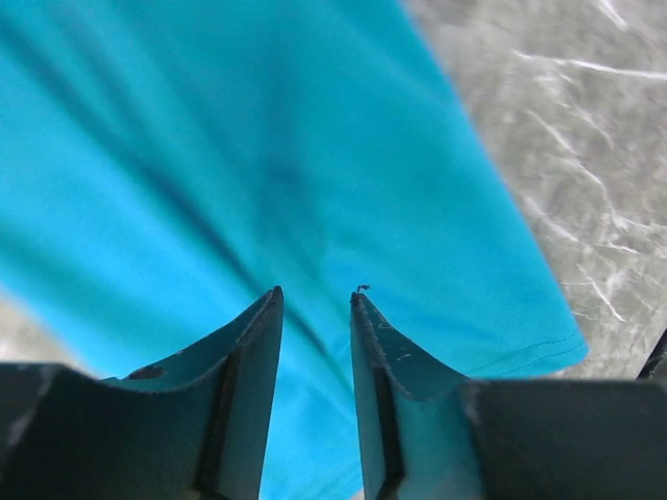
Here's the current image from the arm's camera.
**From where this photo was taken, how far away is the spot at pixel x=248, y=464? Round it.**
10 centimetres

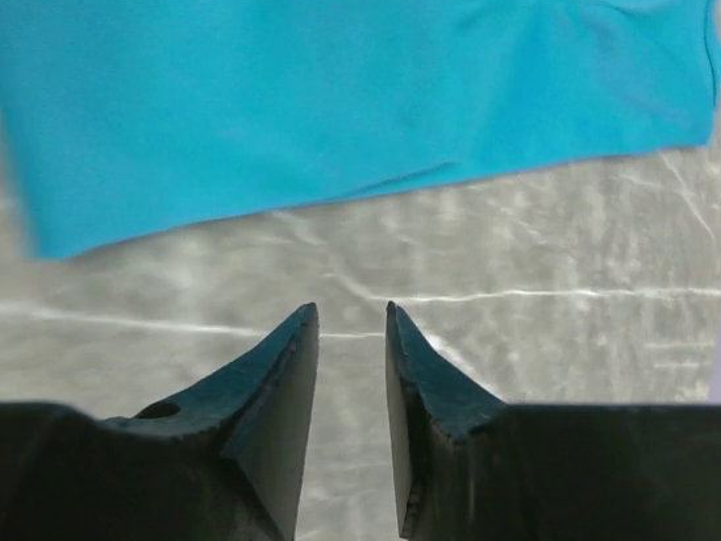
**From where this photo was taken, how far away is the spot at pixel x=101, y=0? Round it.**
18 centimetres

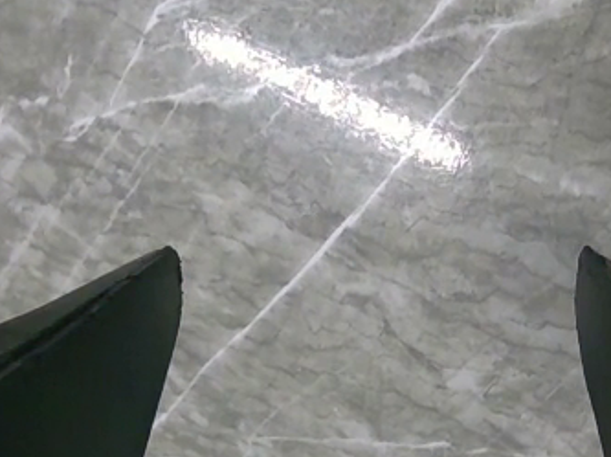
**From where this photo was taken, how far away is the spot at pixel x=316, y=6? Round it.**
24 centimetres

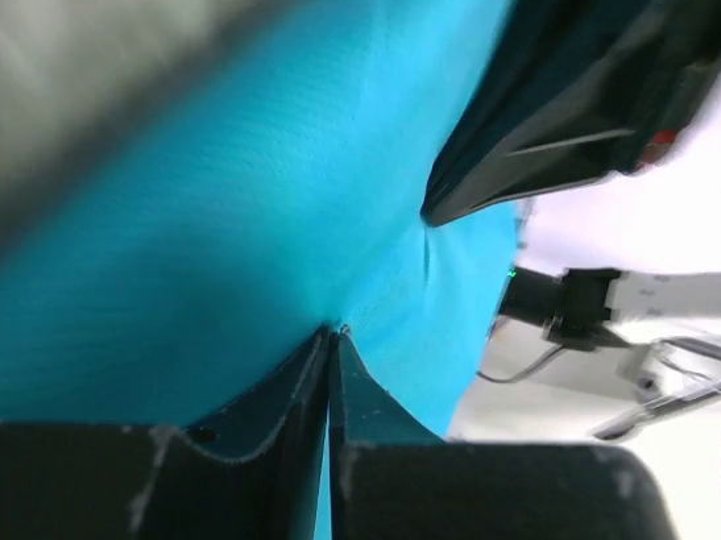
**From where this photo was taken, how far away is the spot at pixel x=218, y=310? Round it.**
11 centimetres

